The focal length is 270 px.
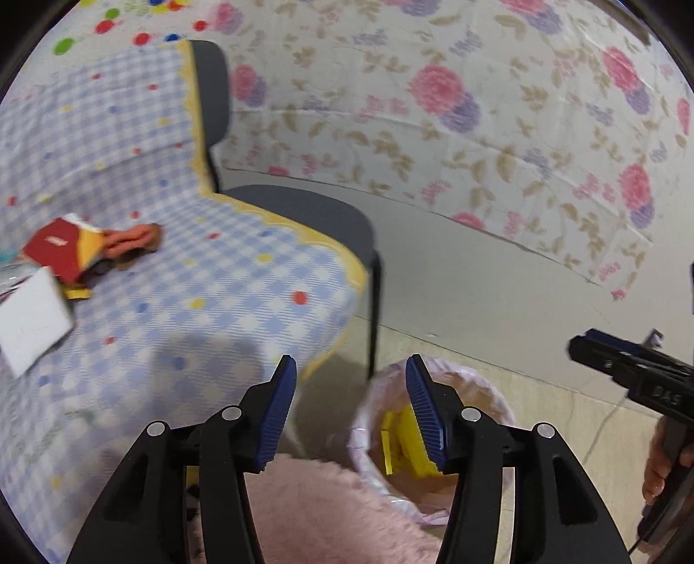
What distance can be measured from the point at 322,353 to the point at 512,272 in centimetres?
51.8

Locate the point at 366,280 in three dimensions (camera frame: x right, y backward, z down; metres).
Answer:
(0.019, -0.304, -0.017)

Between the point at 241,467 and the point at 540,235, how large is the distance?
639 mm

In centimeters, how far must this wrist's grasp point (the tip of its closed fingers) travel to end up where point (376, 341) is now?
39.1

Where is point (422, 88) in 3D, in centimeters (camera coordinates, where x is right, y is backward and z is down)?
(14.3, -39.7, -40.9)

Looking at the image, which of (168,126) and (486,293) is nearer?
(168,126)

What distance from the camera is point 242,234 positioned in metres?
0.313

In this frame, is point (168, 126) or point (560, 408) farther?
point (560, 408)

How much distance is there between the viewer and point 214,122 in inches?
14.90

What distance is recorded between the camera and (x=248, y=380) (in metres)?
0.186

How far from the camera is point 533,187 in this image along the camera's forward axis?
16.63 inches

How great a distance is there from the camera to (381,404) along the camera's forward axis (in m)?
0.398

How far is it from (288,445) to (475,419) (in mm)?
595

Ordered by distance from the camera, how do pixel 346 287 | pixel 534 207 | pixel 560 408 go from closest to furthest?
pixel 346 287, pixel 534 207, pixel 560 408

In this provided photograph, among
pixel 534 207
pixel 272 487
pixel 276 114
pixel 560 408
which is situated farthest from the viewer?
pixel 560 408

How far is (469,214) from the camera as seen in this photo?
0.524 meters

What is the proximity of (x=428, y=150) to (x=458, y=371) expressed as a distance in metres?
0.432

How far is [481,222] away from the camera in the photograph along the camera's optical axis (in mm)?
522

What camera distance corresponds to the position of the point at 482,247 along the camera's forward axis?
55.7 centimetres

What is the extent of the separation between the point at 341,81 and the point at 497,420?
72.3 centimetres

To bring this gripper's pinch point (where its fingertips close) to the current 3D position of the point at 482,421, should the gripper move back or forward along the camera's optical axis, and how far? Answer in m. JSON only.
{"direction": "back", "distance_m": 0.062}

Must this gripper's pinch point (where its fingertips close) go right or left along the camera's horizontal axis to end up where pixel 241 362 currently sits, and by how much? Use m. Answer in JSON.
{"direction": "left", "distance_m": 0.082}

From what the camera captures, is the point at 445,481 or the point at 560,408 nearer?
the point at 445,481

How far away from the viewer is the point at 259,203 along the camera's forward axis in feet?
1.246

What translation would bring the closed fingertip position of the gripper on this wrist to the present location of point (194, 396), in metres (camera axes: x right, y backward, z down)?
(-0.111, -0.030, 0.038)

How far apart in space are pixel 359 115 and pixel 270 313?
1.596 ft

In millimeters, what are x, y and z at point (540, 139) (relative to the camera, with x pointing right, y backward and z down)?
(374, -357, -305)
